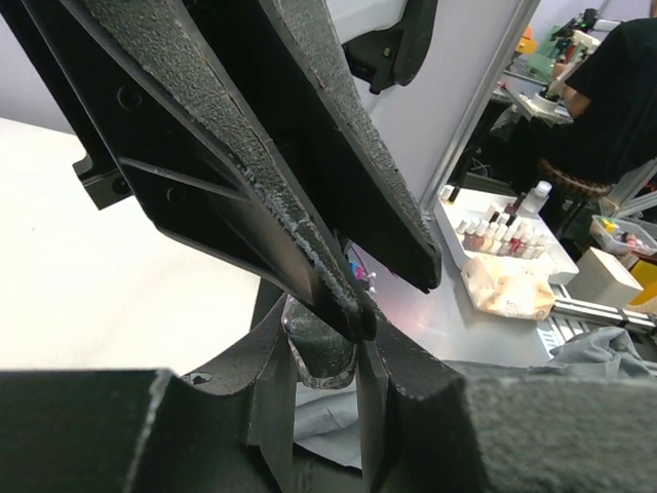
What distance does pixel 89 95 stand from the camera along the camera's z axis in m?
0.095

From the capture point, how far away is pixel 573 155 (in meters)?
1.735

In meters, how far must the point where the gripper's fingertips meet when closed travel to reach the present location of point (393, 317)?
0.522

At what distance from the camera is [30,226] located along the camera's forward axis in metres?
0.596

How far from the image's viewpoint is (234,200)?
92 mm

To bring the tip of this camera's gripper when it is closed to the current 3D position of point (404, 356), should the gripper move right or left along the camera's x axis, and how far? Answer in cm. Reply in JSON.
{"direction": "right", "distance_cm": 1.8}

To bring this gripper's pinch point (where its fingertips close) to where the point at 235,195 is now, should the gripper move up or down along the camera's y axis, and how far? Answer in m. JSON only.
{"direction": "up", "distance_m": 0.029}

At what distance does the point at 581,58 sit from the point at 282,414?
2605mm

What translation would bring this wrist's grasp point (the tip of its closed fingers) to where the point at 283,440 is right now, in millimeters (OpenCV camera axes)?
(-10, 28, -52)

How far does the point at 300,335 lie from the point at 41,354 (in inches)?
19.22

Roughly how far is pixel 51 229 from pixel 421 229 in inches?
26.72

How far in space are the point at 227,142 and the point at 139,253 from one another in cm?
60.4

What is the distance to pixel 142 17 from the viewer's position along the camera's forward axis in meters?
0.073

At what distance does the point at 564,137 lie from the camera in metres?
1.740

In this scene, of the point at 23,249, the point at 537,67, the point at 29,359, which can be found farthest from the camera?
the point at 537,67

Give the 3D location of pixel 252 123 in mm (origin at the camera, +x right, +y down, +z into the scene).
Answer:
(-15, -25, 77)

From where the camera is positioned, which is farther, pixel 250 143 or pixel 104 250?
pixel 104 250

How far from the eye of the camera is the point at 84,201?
2.176 ft

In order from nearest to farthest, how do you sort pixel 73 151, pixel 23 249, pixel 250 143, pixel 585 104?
pixel 250 143, pixel 23 249, pixel 73 151, pixel 585 104

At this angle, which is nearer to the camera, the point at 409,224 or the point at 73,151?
the point at 409,224

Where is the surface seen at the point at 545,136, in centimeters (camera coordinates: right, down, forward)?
(98.9, -53.7, 183.4)

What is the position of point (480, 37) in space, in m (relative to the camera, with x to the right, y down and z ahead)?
(0.267, -0.382, 0.708)

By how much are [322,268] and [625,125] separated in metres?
1.959

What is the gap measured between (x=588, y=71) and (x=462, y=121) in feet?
3.863

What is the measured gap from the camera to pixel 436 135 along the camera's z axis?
0.832 metres

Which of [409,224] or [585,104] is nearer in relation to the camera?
[409,224]

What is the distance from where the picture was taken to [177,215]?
117mm
